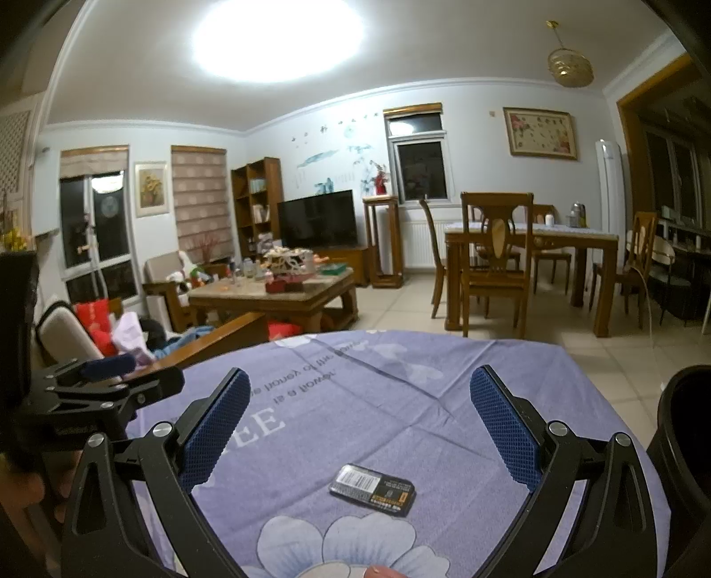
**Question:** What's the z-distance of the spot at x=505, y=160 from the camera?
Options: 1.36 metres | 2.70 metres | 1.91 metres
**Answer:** 2.70 metres

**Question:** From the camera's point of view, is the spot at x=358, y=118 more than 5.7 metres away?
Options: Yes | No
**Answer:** No

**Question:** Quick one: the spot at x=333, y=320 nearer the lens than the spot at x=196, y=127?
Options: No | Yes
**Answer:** Yes

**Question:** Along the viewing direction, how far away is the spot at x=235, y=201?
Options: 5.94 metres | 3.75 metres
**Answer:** 3.75 metres

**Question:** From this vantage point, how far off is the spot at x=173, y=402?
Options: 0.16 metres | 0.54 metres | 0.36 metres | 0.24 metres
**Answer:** 0.24 metres

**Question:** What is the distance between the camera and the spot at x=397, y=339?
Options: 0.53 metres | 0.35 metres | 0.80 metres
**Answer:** 0.35 metres

